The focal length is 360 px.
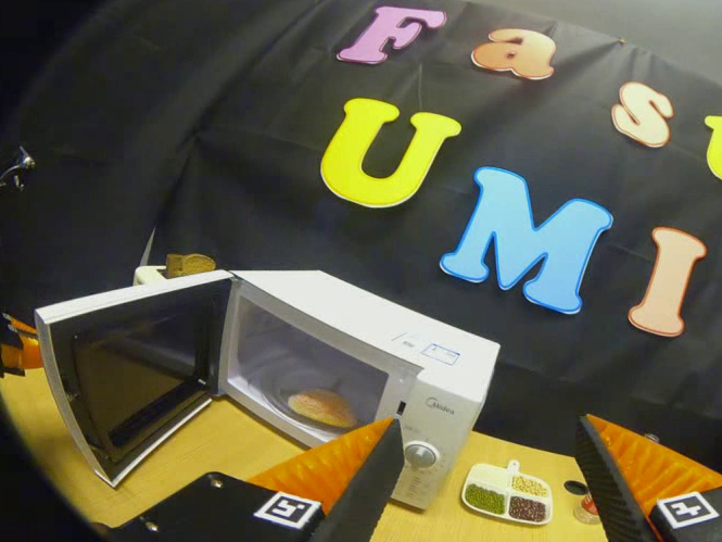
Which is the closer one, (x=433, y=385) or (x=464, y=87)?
(x=433, y=385)

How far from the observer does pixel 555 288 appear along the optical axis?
0.688 metres

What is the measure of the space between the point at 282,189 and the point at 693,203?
43.76 inches

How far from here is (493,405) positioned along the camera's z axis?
28.84 inches

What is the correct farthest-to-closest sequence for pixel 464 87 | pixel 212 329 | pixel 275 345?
pixel 464 87 > pixel 275 345 > pixel 212 329

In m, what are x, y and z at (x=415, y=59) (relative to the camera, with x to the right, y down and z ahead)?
(0.097, -0.727, 0.882)

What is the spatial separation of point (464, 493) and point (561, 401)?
16.36 inches

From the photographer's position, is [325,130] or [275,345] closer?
[275,345]

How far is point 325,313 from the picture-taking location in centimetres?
48.1

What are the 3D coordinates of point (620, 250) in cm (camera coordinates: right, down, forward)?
(58.1, -6.0, 63.0)

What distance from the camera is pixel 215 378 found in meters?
0.535

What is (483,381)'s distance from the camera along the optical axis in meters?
0.366

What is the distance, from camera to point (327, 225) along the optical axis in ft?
3.065

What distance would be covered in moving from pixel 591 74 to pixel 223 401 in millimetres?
1236

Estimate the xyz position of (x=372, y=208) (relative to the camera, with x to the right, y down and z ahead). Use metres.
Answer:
(0.025, -0.179, 0.877)

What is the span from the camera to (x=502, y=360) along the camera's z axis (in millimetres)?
732

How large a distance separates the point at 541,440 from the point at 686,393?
1.309 ft

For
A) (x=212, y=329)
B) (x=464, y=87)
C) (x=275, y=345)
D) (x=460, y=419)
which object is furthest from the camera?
(x=464, y=87)

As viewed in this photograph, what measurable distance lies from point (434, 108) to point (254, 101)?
24.89 inches

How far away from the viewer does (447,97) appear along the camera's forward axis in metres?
0.830

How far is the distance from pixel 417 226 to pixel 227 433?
64.7cm

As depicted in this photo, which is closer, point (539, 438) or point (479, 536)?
point (479, 536)

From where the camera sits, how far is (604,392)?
0.618 metres
